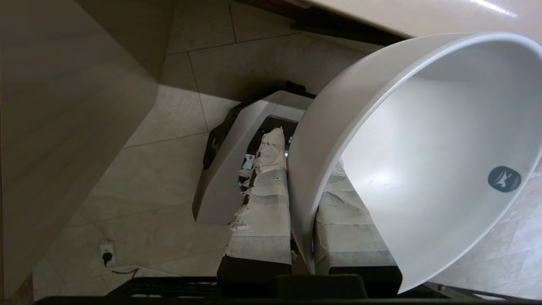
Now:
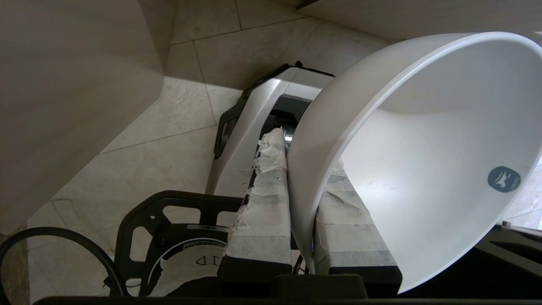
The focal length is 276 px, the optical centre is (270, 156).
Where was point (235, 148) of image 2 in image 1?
[223, 161]
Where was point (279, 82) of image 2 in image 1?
[267, 103]
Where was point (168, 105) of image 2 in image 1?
[162, 112]
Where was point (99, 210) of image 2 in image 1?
[96, 204]
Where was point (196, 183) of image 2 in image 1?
[187, 184]
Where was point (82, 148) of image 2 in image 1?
[74, 199]
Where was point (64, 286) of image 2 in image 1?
[64, 268]
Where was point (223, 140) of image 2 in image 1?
[213, 150]
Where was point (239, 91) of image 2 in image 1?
[232, 102]
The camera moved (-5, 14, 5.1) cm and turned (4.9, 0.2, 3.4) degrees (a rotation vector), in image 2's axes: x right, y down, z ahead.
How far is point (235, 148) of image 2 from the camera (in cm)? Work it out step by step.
Match in image 1: (223, 161)
Lens distortion: small
With the camera's turn undone = (223, 161) rotated by (-4.9, -0.2, -3.4) degrees = (223, 188)
Disparity in y = 188 − 148 = 40 px
Pixels from centre = 188 − 156 = 32 px
Depth = (focal length × move down − pixels from centre × move ahead) ÷ disparity = (276 × 14 − 32 × 5.1) ÷ 40 = (3864 − 163.2) ÷ 40 = 3700.8 ÷ 40 = 92.5 cm
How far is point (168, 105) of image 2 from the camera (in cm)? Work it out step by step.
Match in image 1: (162, 112)
Lens distortion: small
With the camera's turn undone = (162, 112) rotated by (-4.9, -0.2, -3.4) degrees = (160, 142)
Disparity in y = 142 − 105 = 37 px
Pixels from centre = 142 − 156 = -14 px
Depth = (focal length × move down − pixels from centre × move ahead) ÷ disparity = (276 × 14 − (-14) × 5.1) ÷ 37 = (3864 − (-71.4)) ÷ 37 = 3935.4 ÷ 37 = 106.4 cm
